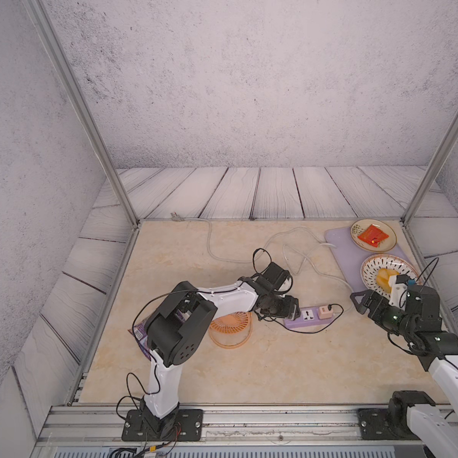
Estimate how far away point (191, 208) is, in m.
1.235
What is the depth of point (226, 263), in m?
1.090
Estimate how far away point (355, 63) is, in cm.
82.4
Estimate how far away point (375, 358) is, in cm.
86.4
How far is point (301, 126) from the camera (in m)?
0.957
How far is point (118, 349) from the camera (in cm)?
88.3
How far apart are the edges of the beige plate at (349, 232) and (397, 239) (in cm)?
18.0
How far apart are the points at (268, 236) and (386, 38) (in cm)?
72.7
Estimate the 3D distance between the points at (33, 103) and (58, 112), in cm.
9.8
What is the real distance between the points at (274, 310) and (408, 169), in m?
0.748
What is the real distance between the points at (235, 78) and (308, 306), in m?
0.749
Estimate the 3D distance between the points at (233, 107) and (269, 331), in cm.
72.1
